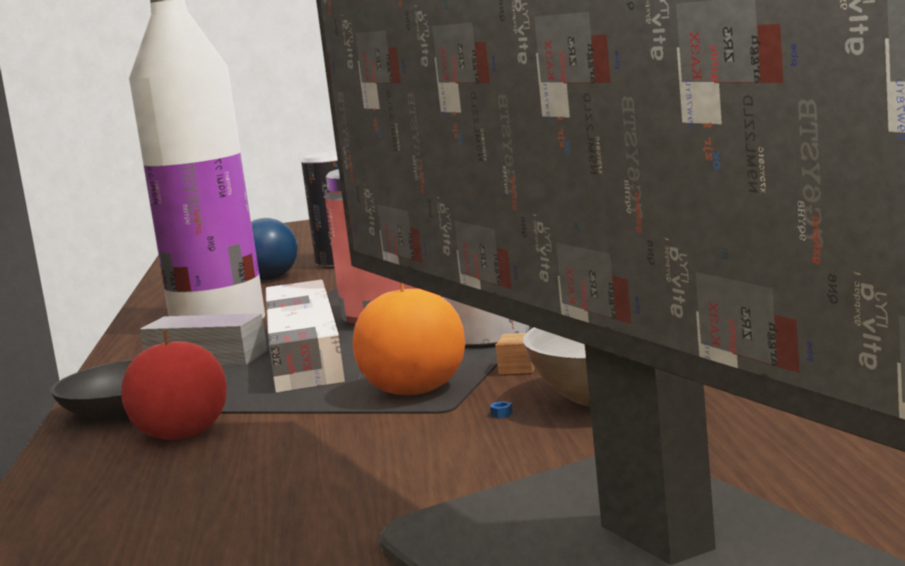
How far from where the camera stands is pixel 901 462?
65.8 cm

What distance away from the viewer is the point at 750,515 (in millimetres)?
592

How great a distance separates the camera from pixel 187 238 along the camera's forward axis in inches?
43.45

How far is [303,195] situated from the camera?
4.215 metres

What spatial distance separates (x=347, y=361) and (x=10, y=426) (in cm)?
67.8

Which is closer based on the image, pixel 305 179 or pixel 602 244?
pixel 602 244

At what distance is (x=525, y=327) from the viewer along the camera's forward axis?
97.6 cm

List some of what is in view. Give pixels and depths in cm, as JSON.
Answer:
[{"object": "block", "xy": [213, 335], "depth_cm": 99.9}, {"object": "nut", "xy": [501, 409], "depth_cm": 80.1}]

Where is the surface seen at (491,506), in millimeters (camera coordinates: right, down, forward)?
(20, 115, 637)

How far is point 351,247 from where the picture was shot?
79.4cm

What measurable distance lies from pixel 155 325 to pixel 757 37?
2.325 ft

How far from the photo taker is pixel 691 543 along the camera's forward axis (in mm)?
554

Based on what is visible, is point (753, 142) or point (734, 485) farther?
point (734, 485)

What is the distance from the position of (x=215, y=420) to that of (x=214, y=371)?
2.26 inches

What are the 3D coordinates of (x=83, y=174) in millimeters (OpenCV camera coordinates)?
(-1330, -391, 4467)

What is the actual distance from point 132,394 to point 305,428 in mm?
115

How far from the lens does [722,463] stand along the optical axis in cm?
68.6
